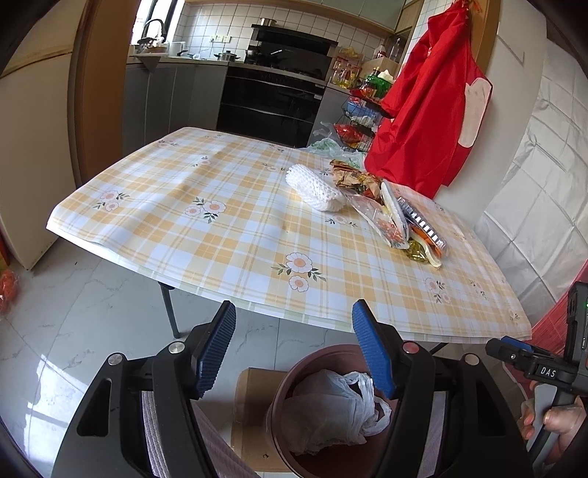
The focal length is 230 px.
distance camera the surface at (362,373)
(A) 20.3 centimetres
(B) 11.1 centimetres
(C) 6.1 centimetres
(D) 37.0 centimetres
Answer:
D
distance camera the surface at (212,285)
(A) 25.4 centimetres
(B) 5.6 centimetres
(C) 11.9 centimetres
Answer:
A
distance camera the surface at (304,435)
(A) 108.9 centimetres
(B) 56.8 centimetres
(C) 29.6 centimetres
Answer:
C
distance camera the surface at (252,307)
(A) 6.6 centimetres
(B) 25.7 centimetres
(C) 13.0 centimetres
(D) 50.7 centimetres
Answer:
B
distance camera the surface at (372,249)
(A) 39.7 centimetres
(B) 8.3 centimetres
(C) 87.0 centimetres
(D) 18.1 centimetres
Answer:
A
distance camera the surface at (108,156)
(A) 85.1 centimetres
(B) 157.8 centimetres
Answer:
A
